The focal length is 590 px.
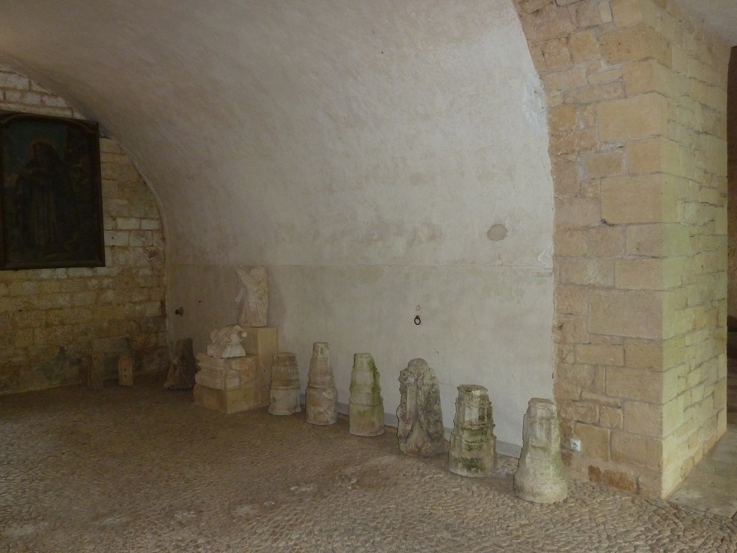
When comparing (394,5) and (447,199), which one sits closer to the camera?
(394,5)

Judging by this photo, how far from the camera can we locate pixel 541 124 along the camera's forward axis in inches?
154

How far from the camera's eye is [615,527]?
131 inches

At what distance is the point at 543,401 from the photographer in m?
3.77

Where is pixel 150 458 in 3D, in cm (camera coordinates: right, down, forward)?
(-173, 144, 470)

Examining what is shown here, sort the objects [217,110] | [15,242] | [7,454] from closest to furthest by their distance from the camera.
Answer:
[7,454], [217,110], [15,242]

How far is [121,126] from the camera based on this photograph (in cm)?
729

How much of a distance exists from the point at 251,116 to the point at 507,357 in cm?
330

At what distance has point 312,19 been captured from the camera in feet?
13.8

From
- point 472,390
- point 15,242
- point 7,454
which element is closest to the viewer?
point 472,390

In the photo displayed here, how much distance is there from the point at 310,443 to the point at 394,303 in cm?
140

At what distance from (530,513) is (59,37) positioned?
564 cm

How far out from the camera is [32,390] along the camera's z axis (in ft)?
23.6

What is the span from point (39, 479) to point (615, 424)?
406 centimetres

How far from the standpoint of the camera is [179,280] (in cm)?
799

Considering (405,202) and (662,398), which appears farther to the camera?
(405,202)

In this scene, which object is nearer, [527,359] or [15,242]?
[527,359]

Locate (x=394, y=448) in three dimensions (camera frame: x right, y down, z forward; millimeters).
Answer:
(213, 1392, 4750)

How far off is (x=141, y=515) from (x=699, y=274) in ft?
13.2

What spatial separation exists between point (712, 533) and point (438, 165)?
305 centimetres

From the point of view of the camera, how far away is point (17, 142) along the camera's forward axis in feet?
22.8

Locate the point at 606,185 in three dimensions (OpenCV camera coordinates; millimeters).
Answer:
(1504, -575, 3693)

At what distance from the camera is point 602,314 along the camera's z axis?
3767 mm
